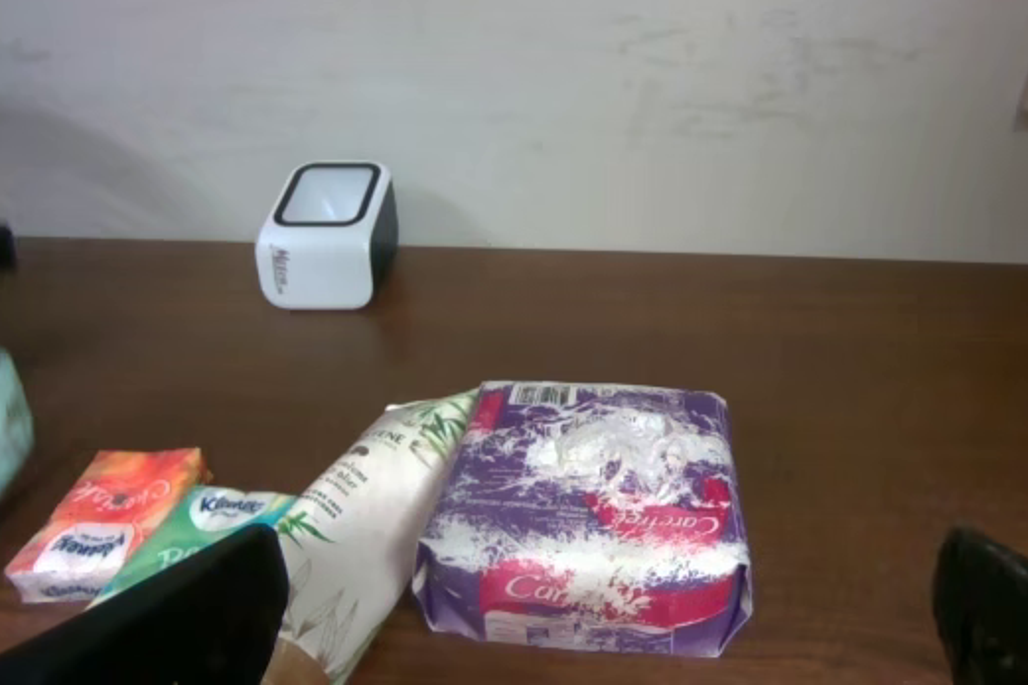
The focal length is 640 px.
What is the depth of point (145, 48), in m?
0.559
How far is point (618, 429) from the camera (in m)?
0.292
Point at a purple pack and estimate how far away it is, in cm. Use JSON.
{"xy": [587, 557], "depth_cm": 23.9}
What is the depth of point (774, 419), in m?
0.403
